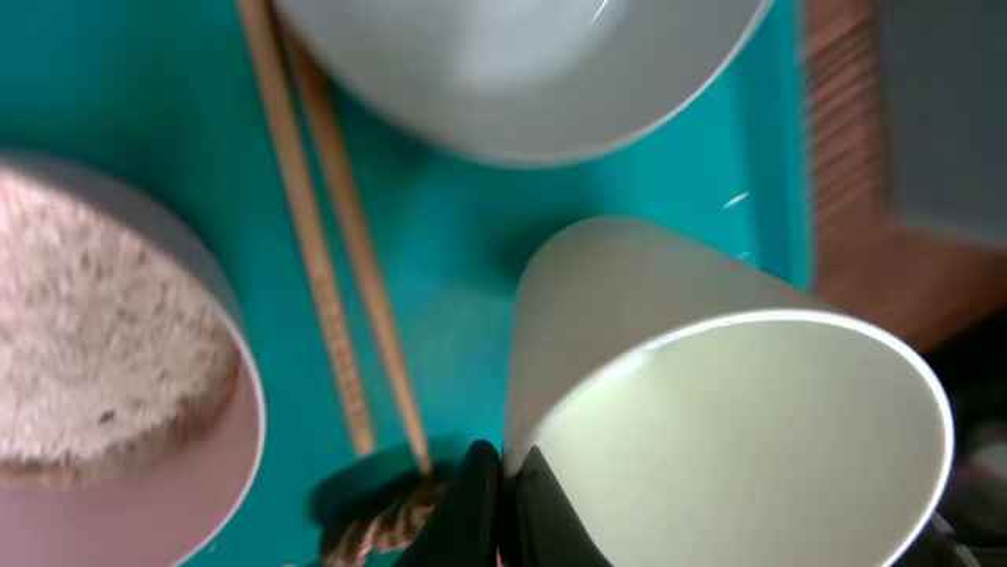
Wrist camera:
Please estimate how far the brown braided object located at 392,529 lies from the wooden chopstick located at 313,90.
0.150 metres.
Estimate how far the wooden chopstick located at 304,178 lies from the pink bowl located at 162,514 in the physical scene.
0.101 metres.
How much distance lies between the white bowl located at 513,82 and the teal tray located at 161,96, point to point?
0.092 metres.
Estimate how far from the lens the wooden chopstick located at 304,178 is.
0.142 metres.
